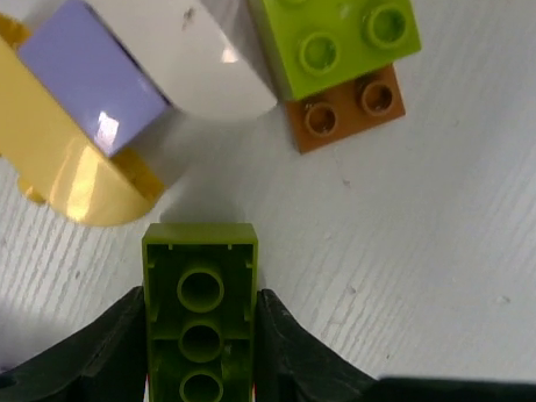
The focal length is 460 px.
**Question:** For my lab report, what is the width of the lilac brick located at 73,55? A rough figure will do.
**Answer:** Approx. 18 millimeters

**Question:** What's the depth of the lilac brick located at 73,55 in this frame? A rough figure will do.
**Answer:** Approx. 96 millimeters

**Question:** How long is the lilac brick located at 73,55 physically? A rough figure will do.
**Answer:** Approx. 29 millimeters

